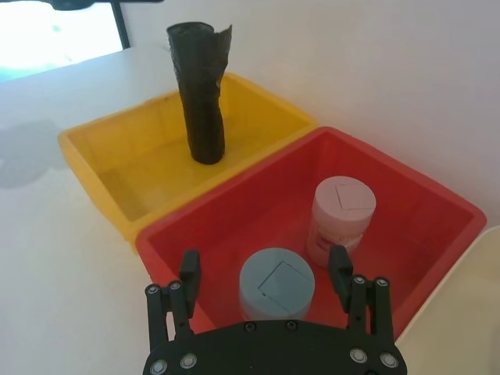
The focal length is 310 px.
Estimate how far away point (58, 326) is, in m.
0.260
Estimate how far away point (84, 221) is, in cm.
33.8
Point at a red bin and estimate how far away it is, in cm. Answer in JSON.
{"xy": [235, 203], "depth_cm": 29.7}
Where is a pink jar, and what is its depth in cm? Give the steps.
Location: (340, 215)
Endpoints: (311, 216), (367, 228)
Size in pixels = sqrt((367 - 311)^2 + (228 - 216)^2) = 57 px
True size ≈ 4.6 cm
Distance = focal length * true size / size in pixels = 310 * 4.6 / 57 = 25.0 cm
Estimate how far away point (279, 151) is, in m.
0.317
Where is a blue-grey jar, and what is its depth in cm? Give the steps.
Location: (277, 283)
Endpoints: (239, 283), (315, 283)
Size in pixels = 315 - 239 = 76 px
True size ≈ 4.9 cm
Distance = focal length * true size / size in pixels = 310 * 4.9 / 76 = 20.0 cm
